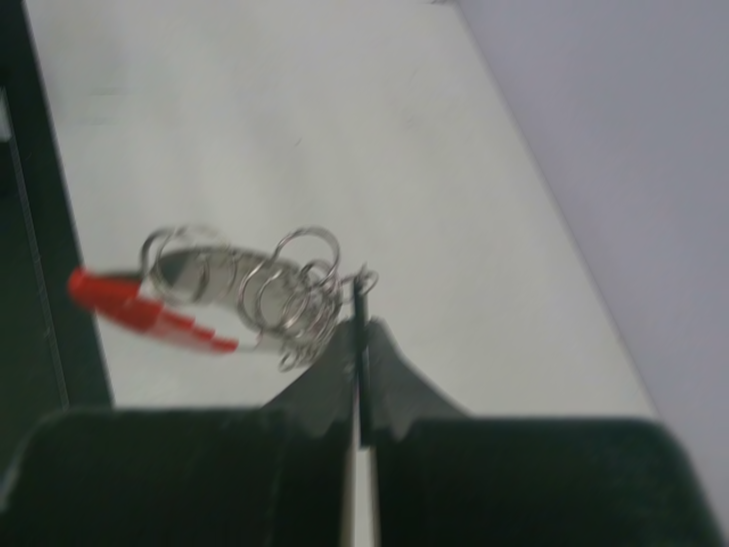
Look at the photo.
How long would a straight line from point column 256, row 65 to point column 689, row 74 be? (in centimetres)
56.3 cm.
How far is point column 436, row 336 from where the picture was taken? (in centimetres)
56.9 cm.
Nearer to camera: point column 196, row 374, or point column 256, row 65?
Point column 196, row 374.
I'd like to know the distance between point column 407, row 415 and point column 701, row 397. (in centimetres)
73.5 cm.
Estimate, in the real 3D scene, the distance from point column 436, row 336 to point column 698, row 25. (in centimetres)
49.7 cm.
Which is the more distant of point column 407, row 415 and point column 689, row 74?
Point column 689, row 74.
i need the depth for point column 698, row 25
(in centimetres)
53.9 cm.
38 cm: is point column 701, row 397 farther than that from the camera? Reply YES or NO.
YES.
